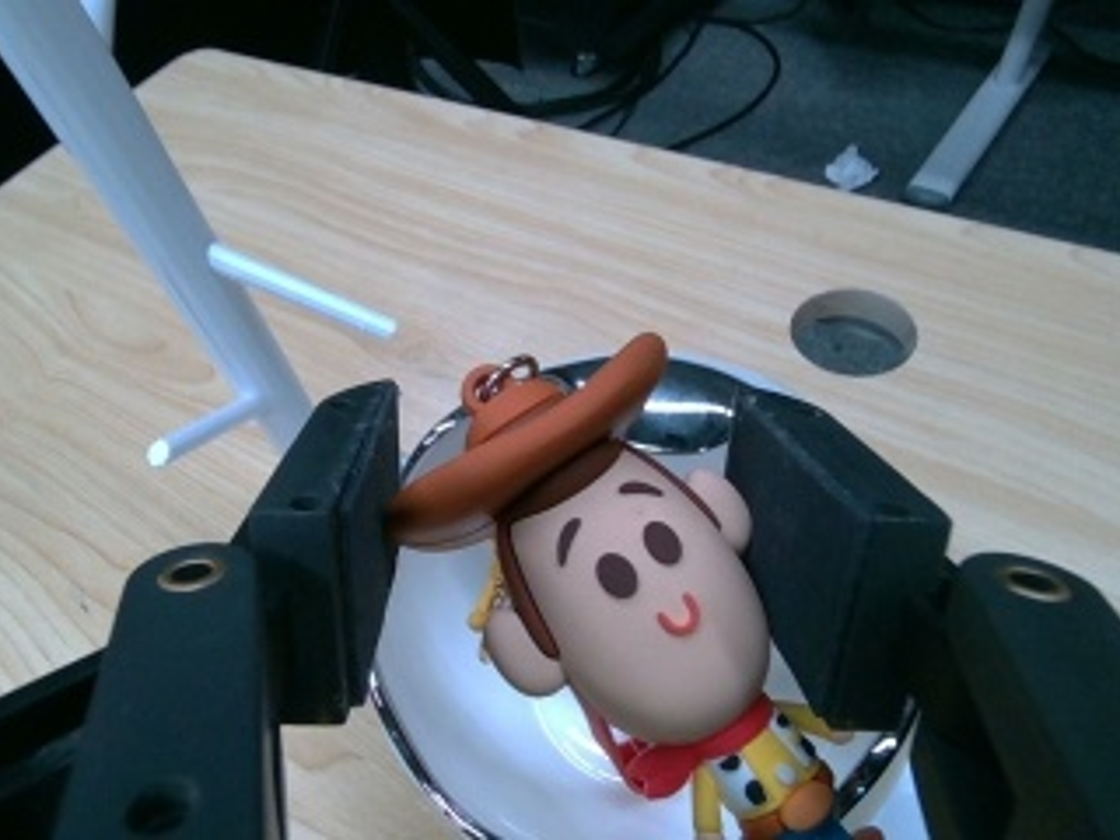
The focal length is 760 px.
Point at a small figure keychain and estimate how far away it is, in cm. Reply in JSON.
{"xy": [621, 617], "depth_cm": 8.5}
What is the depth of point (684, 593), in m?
0.085
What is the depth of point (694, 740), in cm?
8.3
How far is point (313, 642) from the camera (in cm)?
7.8
